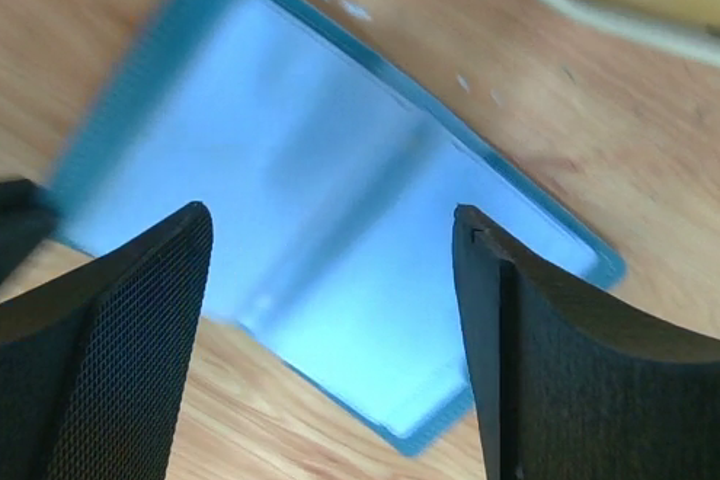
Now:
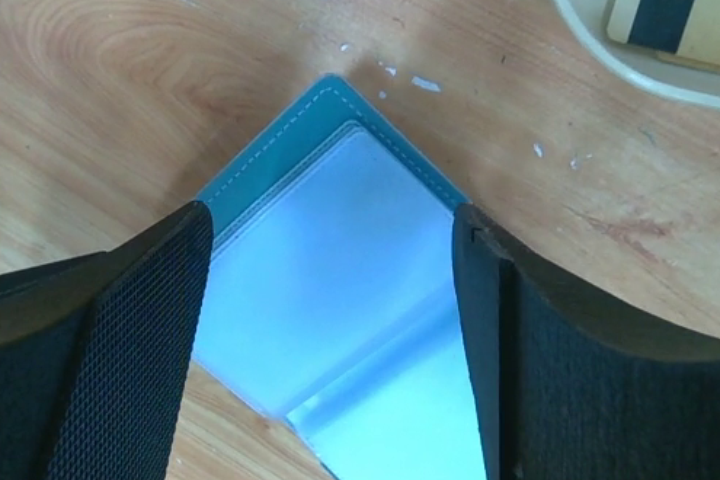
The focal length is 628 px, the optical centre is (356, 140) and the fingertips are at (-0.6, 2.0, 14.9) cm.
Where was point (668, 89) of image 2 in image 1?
[592, 27]
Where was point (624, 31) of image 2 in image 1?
out of view
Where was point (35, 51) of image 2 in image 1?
out of view
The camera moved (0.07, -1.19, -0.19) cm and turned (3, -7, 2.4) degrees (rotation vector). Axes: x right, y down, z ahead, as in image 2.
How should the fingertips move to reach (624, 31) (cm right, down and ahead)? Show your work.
In image 1: out of view, so can't triangulate
Depth by eye ≈ 16.3 cm
Right of the camera = (x - centre x) · depth / focal length = (624 - 356) · 16.3 / 628 = 7.0 cm
Down from the camera = (y - centre y) · depth / focal length = (31 - 140) · 16.3 / 628 = -2.8 cm
Offset = (right, down, depth) - fingertips = (7.0, -2.8, 16.3) - (-0.6, 2.0, 14.9) = (7.6, -4.8, 1.4) cm
Between the fingers? no
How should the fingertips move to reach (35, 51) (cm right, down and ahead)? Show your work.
In image 1: out of view, so can't triangulate
Depth by eye ≈ 21.0 cm
Right of the camera = (x - centre x) · depth / focal length = (35 - 356) · 21.0 / 628 = -10.7 cm
Down from the camera = (y - centre y) · depth / focal length = (51 - 140) · 21.0 / 628 = -3.0 cm
Offset = (right, down, depth) - fingertips = (-10.7, -3.0, 21.0) - (-0.6, 2.0, 14.9) = (-10.1, -5.0, 6.1) cm
Between the fingers? no
